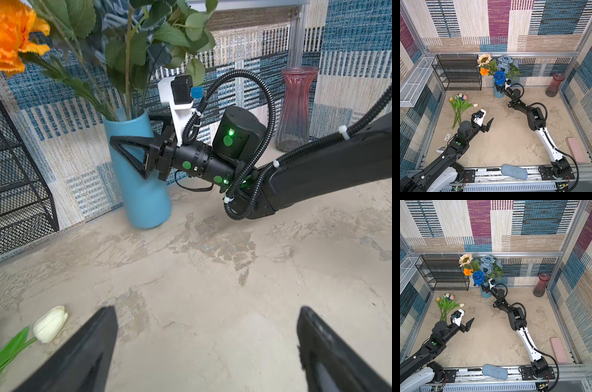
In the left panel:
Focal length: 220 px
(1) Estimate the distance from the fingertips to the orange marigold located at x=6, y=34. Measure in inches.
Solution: 12.8 inches
